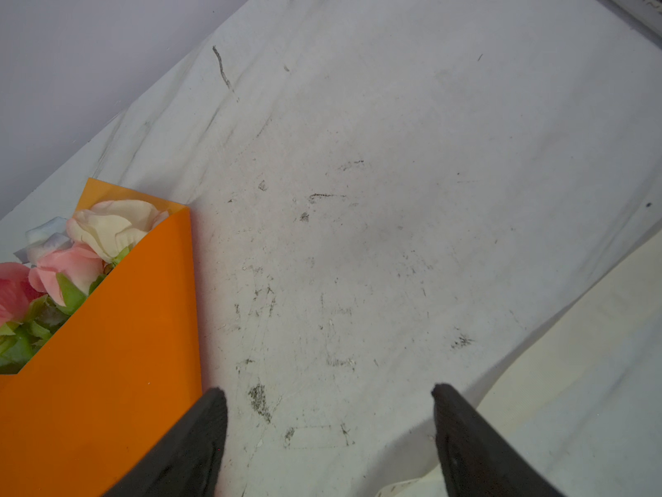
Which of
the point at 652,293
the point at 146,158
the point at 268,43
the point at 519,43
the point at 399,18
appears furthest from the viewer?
the point at 146,158

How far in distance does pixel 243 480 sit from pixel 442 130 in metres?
0.29

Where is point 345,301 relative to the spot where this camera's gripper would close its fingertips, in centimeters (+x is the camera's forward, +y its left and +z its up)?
(11.8, -1.3, 1.1)

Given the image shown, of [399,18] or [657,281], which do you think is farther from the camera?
[399,18]

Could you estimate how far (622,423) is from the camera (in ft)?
0.50

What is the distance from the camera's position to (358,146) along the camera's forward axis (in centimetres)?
23.6

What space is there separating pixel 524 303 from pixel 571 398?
0.05m

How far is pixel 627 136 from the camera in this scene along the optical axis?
0.573 feet

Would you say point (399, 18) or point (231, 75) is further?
point (231, 75)

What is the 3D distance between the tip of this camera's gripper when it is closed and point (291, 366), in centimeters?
13.0

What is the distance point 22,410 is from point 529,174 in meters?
0.43

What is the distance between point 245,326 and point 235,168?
0.14 metres

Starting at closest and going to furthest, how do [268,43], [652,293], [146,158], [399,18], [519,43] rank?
[652,293] < [519,43] < [399,18] < [268,43] < [146,158]

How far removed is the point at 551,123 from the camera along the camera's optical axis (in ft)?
0.62

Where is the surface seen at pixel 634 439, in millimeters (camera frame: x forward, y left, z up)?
(148, -156, -92)

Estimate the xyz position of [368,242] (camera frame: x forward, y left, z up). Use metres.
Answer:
(0.216, -0.029, 0.004)

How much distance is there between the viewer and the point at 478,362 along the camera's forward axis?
0.581 ft

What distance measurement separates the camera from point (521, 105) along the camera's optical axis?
0.20m

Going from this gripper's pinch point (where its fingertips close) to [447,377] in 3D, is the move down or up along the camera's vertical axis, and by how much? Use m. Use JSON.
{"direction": "down", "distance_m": 0.029}

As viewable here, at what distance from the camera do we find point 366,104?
0.24 m

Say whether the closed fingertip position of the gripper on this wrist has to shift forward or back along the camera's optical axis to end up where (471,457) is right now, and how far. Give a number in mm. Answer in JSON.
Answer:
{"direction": "back", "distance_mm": 23}

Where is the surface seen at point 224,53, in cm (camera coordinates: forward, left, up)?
(31.6, 12.4, 21.2)

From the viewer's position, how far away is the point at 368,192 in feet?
0.73

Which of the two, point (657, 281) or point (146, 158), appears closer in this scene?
point (657, 281)

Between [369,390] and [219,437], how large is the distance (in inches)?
4.98

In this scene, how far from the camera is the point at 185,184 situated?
29.5 cm

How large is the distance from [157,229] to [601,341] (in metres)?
0.32
